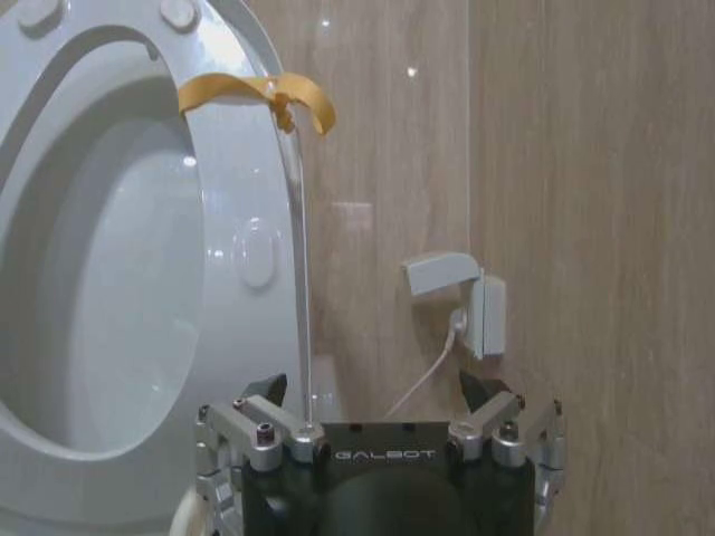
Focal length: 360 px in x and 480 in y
**Check whether the distance from the camera to the point at (453, 380) exceeds 40 inches.**
no

**Give me the range from the camera to the point at (464, 280). I need it in inches. Use a full sentence.**
Looking through the camera, the point at (464, 280) is about 22.2 inches away.

**Less than 35 inches between the lens and the point at (288, 151)?**
yes

